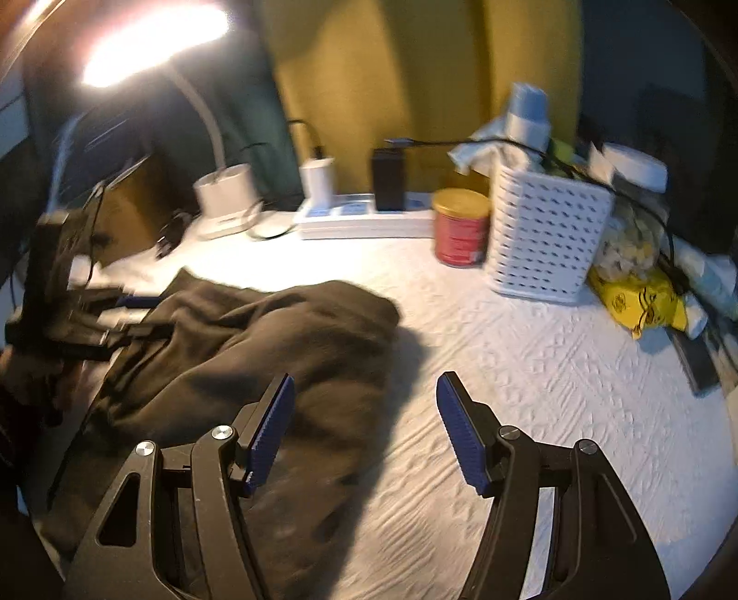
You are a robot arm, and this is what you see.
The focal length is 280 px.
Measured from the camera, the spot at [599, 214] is 14.9 cm away.
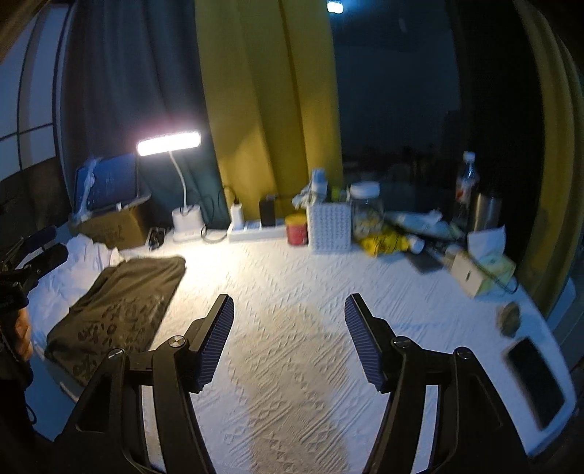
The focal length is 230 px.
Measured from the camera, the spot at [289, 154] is 54.4 cm away.
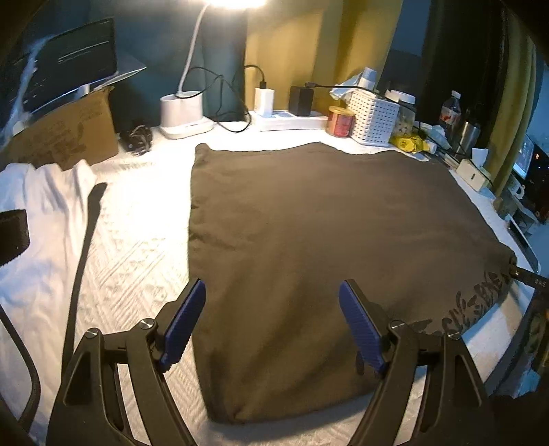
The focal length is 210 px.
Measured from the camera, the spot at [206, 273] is 16.5 cm away.
